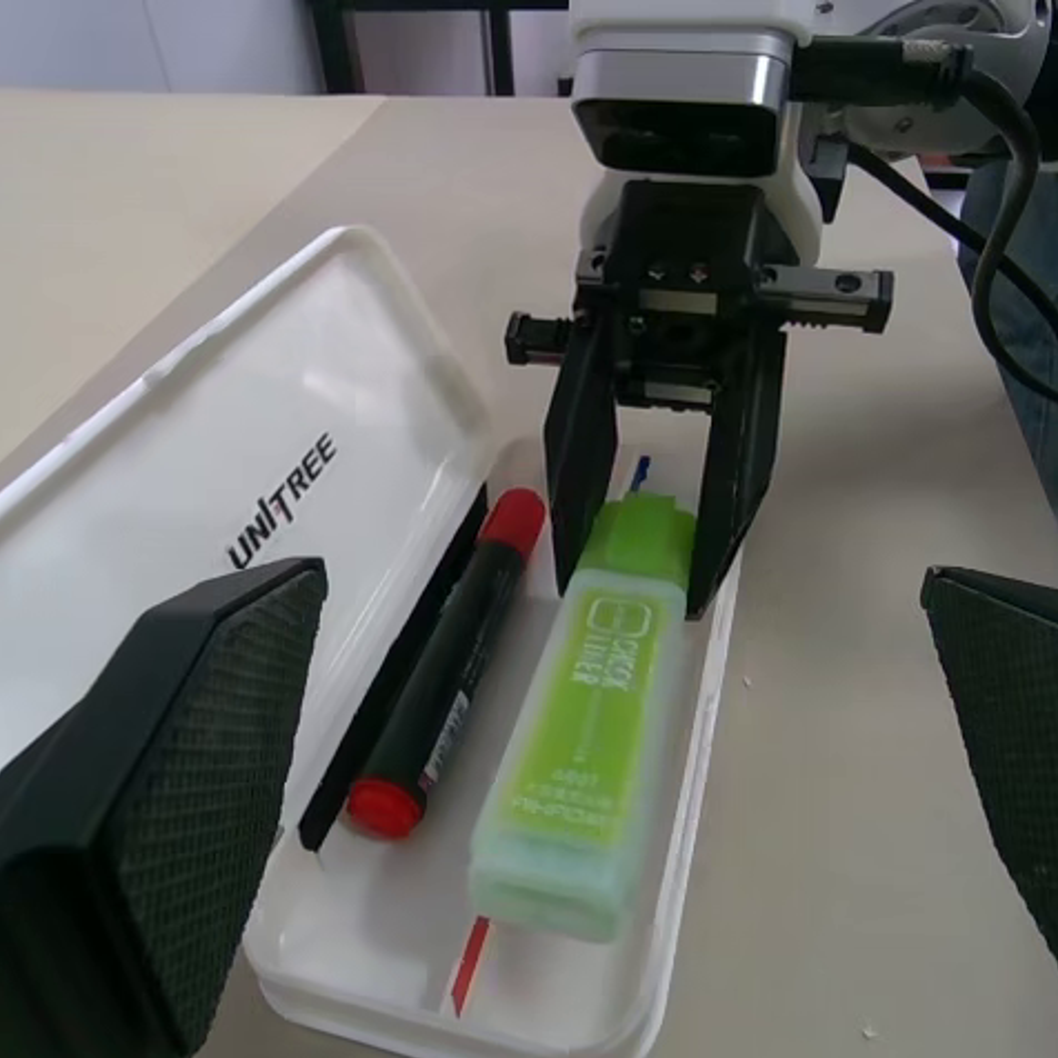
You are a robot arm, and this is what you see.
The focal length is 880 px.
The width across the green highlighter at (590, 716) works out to 0.03 meters.
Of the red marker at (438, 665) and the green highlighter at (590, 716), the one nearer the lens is the green highlighter.
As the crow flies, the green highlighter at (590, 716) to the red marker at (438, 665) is 0.08 meters.
